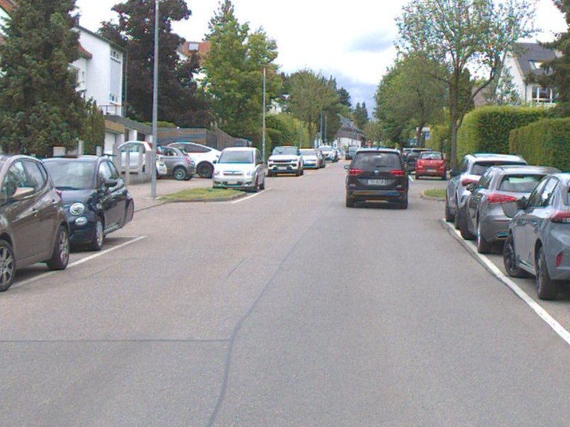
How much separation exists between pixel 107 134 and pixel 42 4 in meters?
7.70

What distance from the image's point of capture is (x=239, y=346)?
9604mm

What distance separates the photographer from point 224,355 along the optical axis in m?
9.27

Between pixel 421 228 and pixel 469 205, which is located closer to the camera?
pixel 469 205

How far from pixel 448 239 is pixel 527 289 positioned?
7.21 metres

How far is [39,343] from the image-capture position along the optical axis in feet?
32.8

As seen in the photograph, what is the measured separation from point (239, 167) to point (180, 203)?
10.1 meters

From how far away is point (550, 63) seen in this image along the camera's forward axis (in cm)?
4186

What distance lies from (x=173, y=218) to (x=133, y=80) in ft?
172

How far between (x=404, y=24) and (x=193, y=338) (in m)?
32.1

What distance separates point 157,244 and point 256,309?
8455 mm

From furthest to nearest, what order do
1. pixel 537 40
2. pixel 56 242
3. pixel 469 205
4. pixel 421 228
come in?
pixel 537 40 → pixel 421 228 → pixel 469 205 → pixel 56 242

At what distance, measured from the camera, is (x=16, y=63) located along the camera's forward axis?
4077 centimetres

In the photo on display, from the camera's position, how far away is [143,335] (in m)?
10.3

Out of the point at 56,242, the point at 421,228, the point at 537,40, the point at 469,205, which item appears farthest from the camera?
the point at 537,40

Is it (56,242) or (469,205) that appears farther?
(469,205)

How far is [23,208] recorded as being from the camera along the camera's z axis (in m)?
14.4

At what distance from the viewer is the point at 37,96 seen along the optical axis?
40.6 metres

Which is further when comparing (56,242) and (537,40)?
(537,40)

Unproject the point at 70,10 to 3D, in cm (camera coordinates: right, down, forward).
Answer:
(-747, -678, 4116)

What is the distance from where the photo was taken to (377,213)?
29349mm

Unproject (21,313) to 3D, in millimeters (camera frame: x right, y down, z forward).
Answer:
(-2573, 938, 11697)

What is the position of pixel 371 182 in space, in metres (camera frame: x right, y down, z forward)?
(2.37, -0.81, 32.04)
